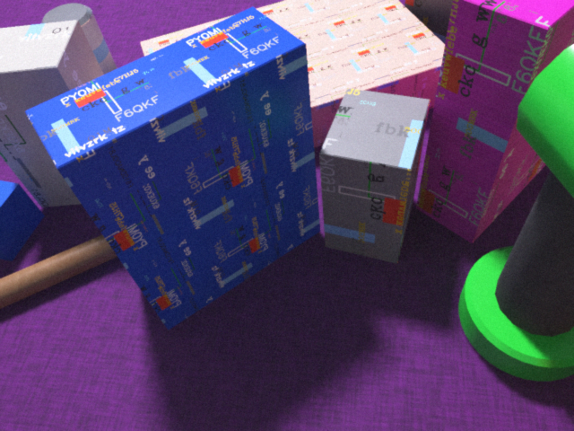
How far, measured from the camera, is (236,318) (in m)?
0.416

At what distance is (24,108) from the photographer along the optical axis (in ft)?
1.354

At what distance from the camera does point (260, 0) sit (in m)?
0.737

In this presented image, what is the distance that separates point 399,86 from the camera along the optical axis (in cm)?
50.9

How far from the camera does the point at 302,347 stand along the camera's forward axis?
0.394 m

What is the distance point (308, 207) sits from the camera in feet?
1.390

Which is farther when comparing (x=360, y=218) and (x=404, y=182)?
(x=360, y=218)

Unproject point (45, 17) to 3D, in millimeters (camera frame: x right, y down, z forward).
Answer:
(-248, -203, 496)

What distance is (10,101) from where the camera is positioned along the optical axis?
1.334 feet

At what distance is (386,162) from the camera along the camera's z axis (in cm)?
34.2

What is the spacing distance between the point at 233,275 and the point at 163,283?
0.070m

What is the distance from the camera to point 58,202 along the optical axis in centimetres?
51.2

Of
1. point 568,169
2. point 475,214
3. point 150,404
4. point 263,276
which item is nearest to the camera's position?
point 568,169

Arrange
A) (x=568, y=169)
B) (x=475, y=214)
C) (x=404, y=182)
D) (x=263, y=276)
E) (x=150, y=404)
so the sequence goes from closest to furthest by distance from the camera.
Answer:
(x=568, y=169) < (x=404, y=182) < (x=150, y=404) < (x=475, y=214) < (x=263, y=276)

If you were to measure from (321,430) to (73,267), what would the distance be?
0.859 feet

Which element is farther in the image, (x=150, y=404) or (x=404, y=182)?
(x=150, y=404)

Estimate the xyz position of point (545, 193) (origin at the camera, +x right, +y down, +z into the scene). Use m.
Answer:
(0.146, -0.012, 0.273)

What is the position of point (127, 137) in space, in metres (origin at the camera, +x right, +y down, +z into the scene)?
(-0.089, -0.043, 0.270)

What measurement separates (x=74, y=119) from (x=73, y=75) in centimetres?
15.4

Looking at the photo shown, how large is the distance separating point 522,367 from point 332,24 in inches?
16.58

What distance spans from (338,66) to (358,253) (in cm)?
21.2

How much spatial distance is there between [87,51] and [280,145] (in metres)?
0.219

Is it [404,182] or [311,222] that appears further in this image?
[311,222]
